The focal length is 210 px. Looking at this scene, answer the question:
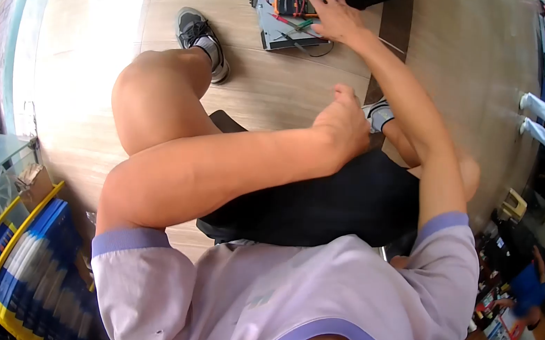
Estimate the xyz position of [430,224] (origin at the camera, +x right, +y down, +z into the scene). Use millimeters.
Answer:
(204, 72, 214)

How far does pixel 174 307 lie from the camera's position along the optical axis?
0.496 ft

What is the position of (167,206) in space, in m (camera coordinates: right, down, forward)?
(-0.093, 0.033, 0.171)

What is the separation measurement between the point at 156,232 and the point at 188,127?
0.11 m

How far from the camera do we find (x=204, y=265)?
10.43 inches

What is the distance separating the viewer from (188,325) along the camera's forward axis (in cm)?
16.1

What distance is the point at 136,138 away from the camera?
0.591 ft

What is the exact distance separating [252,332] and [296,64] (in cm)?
67.3

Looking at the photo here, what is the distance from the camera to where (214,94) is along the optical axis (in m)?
0.61

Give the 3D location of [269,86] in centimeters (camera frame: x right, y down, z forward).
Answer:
(-1.0, -25.7, 62.2)

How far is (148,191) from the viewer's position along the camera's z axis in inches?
6.65

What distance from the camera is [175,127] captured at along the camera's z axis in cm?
18.8

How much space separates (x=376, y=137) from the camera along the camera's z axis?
64.9 centimetres

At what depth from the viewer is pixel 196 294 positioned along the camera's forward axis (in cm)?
20.3
